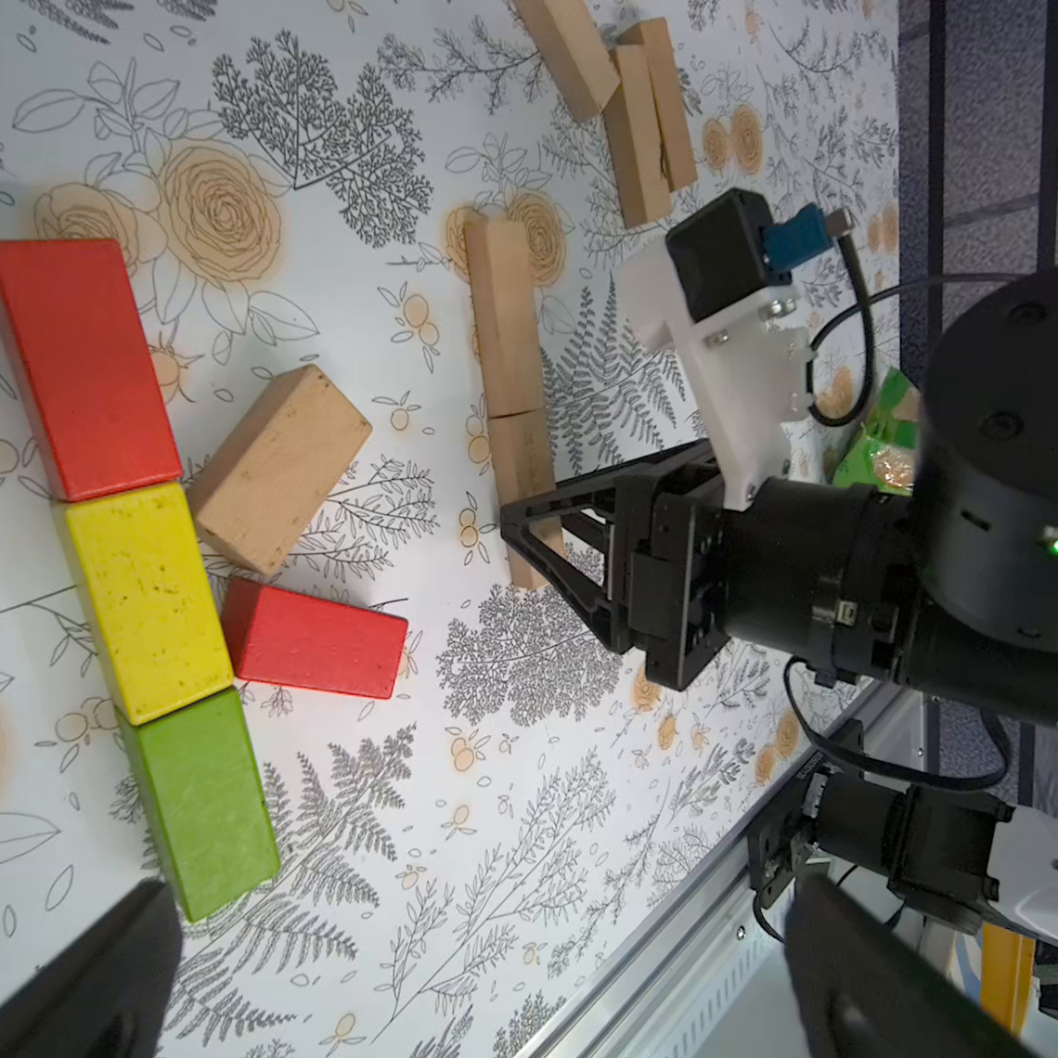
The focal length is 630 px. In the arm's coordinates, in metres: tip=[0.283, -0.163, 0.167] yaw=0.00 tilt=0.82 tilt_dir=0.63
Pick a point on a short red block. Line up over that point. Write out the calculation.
Short red block: pixel (316, 637)
Going straight down, the gripper lands at: (211, 727)
Gap right in the picture ≈ 0.034 m
Gap up in the picture ≈ 0.022 m
Picture right, in the arm's axes = (cos(yaw), sin(yaw)) = (cos(0.00), sin(0.00)) = (1.000, 0.000)
Picture up, in the arm's axes = (-sin(yaw), cos(yaw)) = (0.000, 1.000)
Move = gap right * picture right + gap up * picture up = 0.034 * (1.000, 0.000) + 0.022 * (0.000, 1.000) = (0.034, 0.022) m
Target = tip + move = (0.283, -0.163) + (0.034, 0.022) = (0.317, -0.141) m
Distance to move = sqrt(0.034^2 + 0.022^2) = 0.040 m
Lined up to begin with (within 0.02 m)? 0.040 >= 0.02, so no
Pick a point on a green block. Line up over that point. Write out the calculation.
Green block: pixel (205, 801)
Going straight down, the gripper lands at: (211, 727)
Gap right in the picture ≈ -0.002 m
Gap up in the picture ≈ -0.021 m
Picture right, in the arm's axes = (cos(yaw), sin(yaw)) = (cos(0.00), sin(0.00)) = (1.000, 0.000)
Picture up, in the arm's axes = (-sin(yaw), cos(yaw)) = (0.000, 1.000)
Move = gap right * picture right + gap up * picture up = -0.002 * (1.000, 0.000) + (-0.021) * (0.000, 1.000) = (-0.002, -0.021) m
Target = tip + move = (0.283, -0.163) + (-0.002, -0.021) = (0.281, -0.184) m
Distance to move = sqrt((-0.002)^2 + (-0.021)^2) = 0.021 m
Lined up to begin with (within 0.02 m)? 0.021 >= 0.02, so no
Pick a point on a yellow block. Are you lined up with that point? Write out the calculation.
Yellow block: pixel (148, 599)
Going straight down, the gripper lands at: (211, 727)
Gap right in the picture ≈ -0.016 m
Gap up in the picture ≈ 0.037 m
Picture right, in the arm's axes = (cos(yaw), sin(yaw)) = (cos(0.00), sin(0.00)) = (1.000, 0.000)
Picture up, in the arm's axes = (-sin(yaw), cos(yaw)) = (0.000, 1.000)
Move = gap right * picture right + gap up * picture up = -0.016 * (1.000, 0.000) + 0.037 * (0.000, 1.000) = (-0.016, 0.037) m
Target = tip + move = (0.283, -0.163) + (-0.016, 0.037) = (0.267, -0.126) m
Distance to move = sqrt((-0.016)^2 + 0.037^2) = 0.040 m
Lined up (within 0.02 m)? 0.040 >= 0.02, so no
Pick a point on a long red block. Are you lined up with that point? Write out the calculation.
Long red block: pixel (79, 365)
Going straight down, the gripper lands at: (211, 727)
Gap right in the picture ≈ -0.032 m
Gap up in the picture ≈ 0.094 m
Picture right, in the arm's axes = (cos(yaw), sin(yaw)) = (cos(0.00), sin(0.00)) = (1.000, 0.000)
Picture up, in the arm's axes = (-sin(yaw), cos(yaw)) = (0.000, 1.000)
Move = gap right * picture right + gap up * picture up = -0.032 * (1.000, 0.000) + 0.094 * (0.000, 1.000) = (-0.032, 0.094) m
Target = tip + move = (0.283, -0.163) + (-0.032, 0.094) = (0.251, -0.069) m
Distance to move = sqrt((-0.032)^2 + 0.094^2) = 0.099 m
Lined up (within 0.02 m)? 0.099 >= 0.02, so no
